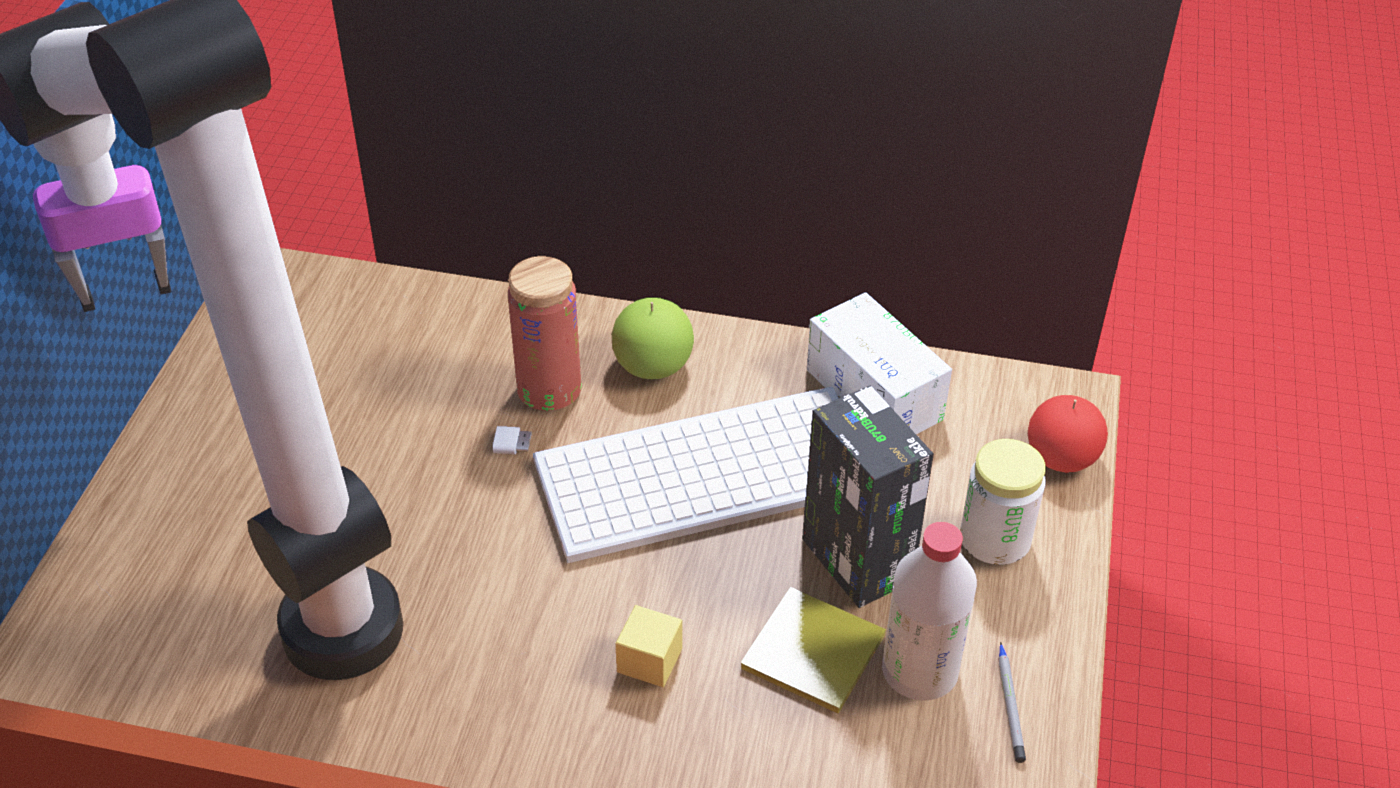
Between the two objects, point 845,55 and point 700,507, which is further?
point 845,55

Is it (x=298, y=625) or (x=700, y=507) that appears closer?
(x=298, y=625)

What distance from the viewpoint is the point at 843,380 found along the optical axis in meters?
1.626

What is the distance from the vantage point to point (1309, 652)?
2.253 meters

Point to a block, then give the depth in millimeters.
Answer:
[649, 646], 1392 millimeters

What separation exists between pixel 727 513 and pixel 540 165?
0.738 m

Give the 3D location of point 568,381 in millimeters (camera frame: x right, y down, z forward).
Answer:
(-126, -12, 1616)

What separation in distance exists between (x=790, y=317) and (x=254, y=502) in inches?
33.89

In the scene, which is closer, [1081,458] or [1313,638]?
[1081,458]

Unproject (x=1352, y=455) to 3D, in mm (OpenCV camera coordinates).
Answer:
(970, 91, 2505)

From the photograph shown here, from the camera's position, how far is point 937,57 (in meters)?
1.878

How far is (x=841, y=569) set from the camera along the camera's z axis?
1.475 meters

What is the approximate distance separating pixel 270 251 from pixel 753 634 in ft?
1.789

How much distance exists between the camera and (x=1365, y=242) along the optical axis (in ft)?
9.343

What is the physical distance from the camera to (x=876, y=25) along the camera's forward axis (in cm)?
186.6

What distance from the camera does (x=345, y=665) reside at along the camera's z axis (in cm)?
140.0

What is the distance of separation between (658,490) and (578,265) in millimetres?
729

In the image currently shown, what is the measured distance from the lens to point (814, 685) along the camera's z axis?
4.614 ft

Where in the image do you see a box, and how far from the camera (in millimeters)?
[864, 492], 1377 millimeters
